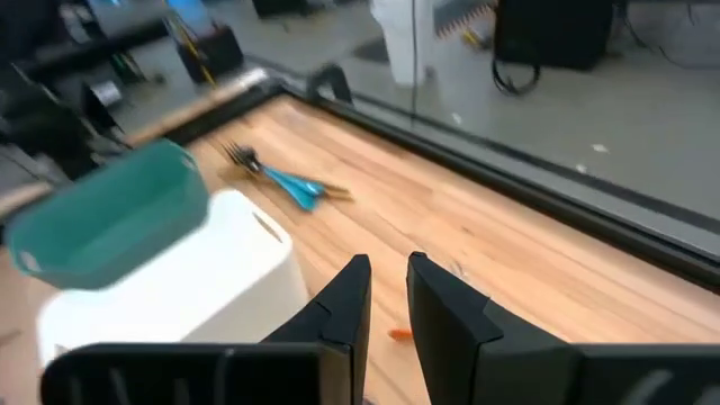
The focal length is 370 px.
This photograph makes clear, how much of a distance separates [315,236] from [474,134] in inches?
67.55

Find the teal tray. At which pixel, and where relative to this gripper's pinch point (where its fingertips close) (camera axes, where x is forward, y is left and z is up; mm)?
[107, 219], offset (381, 351, -2)

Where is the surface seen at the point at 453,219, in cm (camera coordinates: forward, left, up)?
(39.3, -10.3, -1.6)

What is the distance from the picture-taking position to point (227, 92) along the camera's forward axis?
769mm

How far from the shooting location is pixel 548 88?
2094 millimetres

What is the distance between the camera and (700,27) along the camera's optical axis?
7.056ft

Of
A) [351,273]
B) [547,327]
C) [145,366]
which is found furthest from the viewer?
[547,327]

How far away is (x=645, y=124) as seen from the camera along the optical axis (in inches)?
67.45

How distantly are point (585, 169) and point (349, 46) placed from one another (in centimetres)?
234.7

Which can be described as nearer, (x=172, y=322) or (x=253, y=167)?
(x=172, y=322)

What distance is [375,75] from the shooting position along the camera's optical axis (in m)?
2.696

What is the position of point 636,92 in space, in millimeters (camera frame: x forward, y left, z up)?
(1895, -1460, 589)

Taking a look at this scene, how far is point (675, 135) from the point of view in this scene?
63.64 inches

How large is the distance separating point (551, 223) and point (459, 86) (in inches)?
85.85

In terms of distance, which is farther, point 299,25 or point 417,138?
point 299,25

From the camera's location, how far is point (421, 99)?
2.338m

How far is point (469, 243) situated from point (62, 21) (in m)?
0.461

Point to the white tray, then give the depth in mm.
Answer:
(169, 280), 364 mm

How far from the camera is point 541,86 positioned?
6.972 ft
